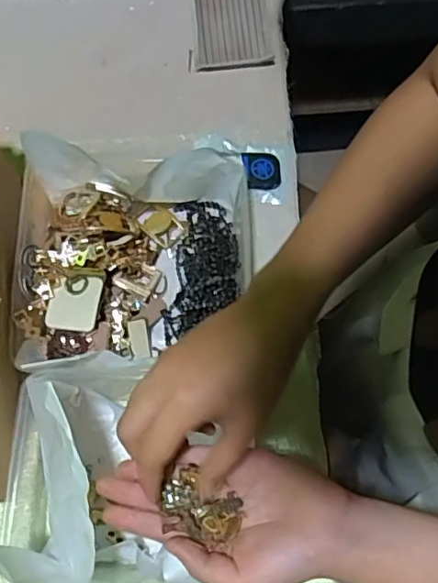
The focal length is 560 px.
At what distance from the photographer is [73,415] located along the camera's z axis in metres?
0.47

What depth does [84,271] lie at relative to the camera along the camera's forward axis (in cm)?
48.1

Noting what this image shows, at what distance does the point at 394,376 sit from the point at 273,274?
7.27 inches

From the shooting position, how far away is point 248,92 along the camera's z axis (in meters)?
0.61

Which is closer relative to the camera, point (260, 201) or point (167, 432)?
point (167, 432)

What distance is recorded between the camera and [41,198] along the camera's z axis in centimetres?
52.5

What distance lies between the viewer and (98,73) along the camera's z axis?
612mm

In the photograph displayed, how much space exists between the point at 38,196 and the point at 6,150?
0.09 m

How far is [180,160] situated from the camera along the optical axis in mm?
490

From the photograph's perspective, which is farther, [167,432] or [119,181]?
[119,181]

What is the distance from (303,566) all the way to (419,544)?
0.07m

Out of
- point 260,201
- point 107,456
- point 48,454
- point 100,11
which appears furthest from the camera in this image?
point 100,11

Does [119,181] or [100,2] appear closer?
[119,181]

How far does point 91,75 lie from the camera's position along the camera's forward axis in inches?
24.02

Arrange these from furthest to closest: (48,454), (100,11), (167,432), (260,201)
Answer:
(100,11)
(260,201)
(48,454)
(167,432)

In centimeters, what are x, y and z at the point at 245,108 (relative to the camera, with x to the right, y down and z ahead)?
(2.7, -18.9, 60.3)

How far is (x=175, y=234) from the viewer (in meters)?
0.55

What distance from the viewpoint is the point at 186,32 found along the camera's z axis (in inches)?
24.09

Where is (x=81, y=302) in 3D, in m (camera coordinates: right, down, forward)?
(-0.116, 0.010, 0.465)

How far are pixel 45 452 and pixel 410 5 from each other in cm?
74.2

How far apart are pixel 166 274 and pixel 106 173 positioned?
106mm

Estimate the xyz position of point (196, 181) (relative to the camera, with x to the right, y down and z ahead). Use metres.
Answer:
(-0.022, -0.097, 0.509)

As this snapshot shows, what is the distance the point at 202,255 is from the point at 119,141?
0.17 metres
